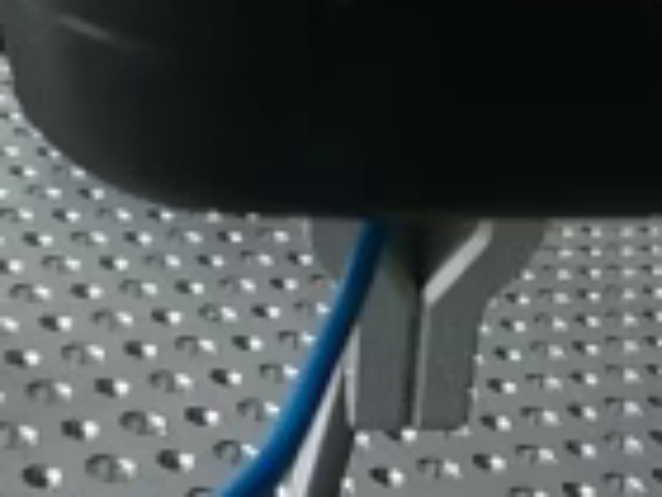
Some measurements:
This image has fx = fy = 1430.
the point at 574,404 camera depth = 0.345 metres
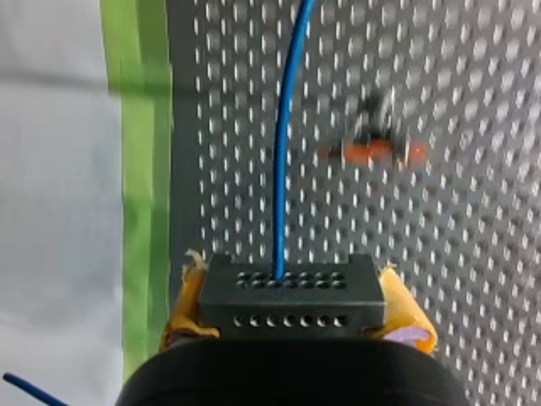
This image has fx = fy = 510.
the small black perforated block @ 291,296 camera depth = 0.119 metres
